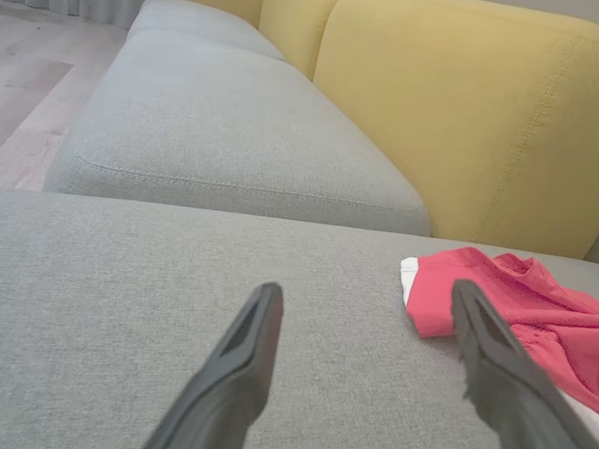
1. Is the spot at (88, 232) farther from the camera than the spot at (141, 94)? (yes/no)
No.
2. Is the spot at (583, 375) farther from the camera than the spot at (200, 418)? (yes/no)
Yes.
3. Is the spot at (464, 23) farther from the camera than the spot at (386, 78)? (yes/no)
No.
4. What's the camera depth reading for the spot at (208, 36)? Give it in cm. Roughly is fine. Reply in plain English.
That's 156 cm.
